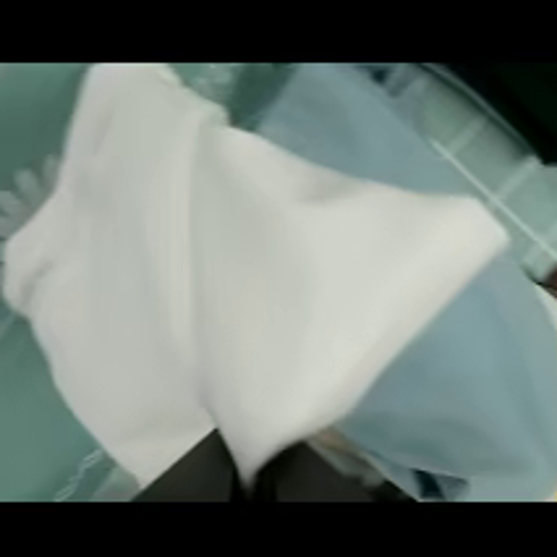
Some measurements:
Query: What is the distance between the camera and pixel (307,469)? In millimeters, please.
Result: That's 147mm.
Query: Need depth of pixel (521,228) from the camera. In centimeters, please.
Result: Its depth is about 48.6cm.
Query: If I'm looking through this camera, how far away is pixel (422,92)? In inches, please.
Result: Roughly 18.5in.
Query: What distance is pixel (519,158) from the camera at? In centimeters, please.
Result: About 48.2cm.
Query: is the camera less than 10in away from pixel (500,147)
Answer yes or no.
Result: no
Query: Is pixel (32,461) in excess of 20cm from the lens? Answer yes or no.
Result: yes
